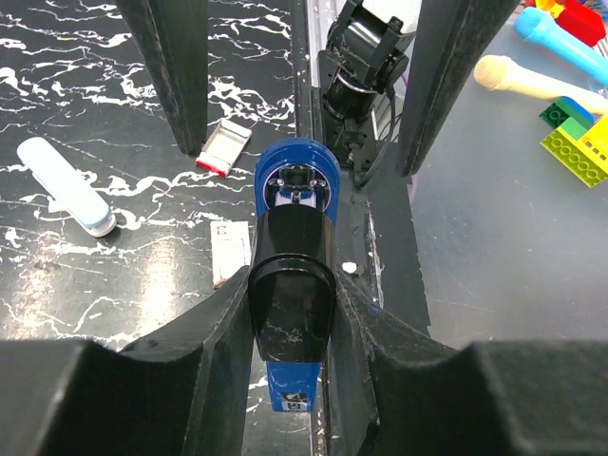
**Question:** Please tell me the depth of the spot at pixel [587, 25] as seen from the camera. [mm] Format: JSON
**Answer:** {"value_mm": 651}

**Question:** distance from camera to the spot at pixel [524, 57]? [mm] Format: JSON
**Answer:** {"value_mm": 638}

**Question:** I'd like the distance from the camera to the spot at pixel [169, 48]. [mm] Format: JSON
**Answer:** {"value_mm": 94}

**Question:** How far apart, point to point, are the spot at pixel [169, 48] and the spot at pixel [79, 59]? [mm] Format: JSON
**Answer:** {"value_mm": 465}

